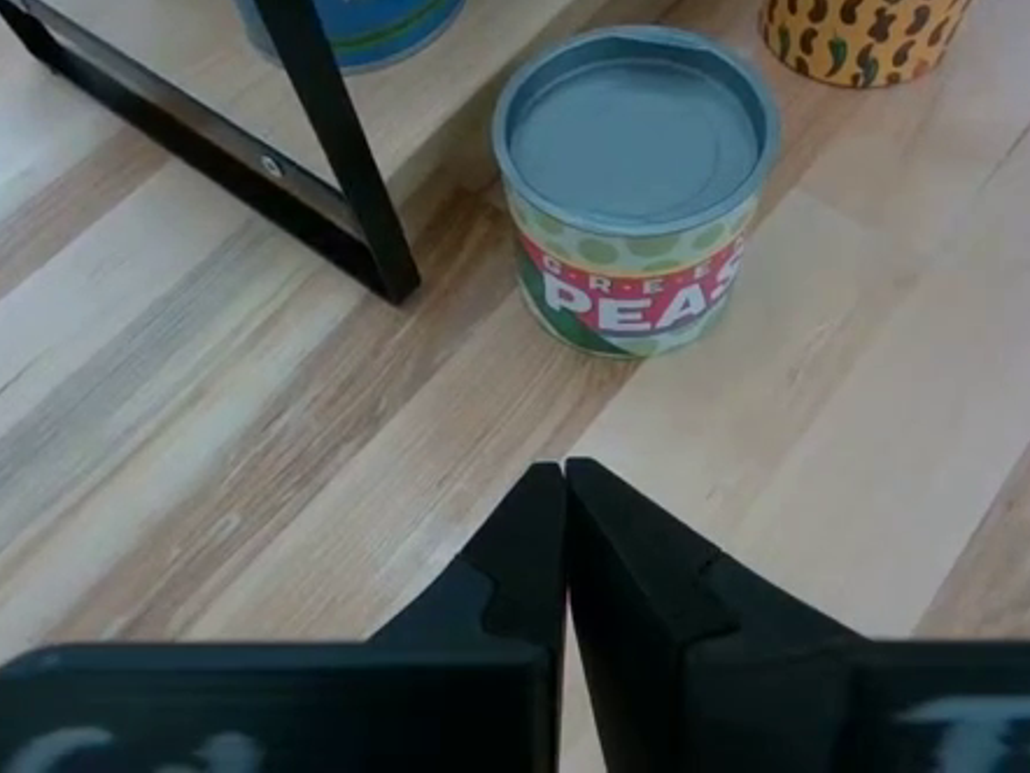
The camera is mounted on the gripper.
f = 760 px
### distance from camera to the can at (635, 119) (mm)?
180 millimetres

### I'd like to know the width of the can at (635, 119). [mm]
59 millimetres

